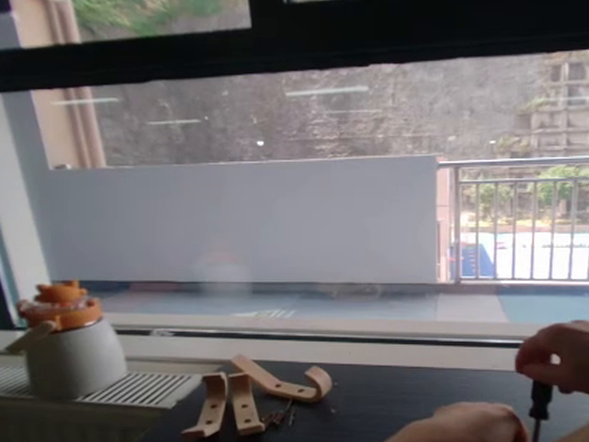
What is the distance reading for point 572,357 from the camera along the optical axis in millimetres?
270

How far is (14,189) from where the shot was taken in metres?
1.12

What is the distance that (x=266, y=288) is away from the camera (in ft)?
3.73

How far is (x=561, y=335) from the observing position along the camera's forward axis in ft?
0.93

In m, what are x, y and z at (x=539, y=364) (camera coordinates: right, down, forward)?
(0.189, 0.147, 0.304)

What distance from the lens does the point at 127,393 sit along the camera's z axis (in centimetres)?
65.5

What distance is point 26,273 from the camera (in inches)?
44.48

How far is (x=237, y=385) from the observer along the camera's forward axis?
0.59m

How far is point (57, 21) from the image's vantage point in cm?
386.7

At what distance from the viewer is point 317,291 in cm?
104.8
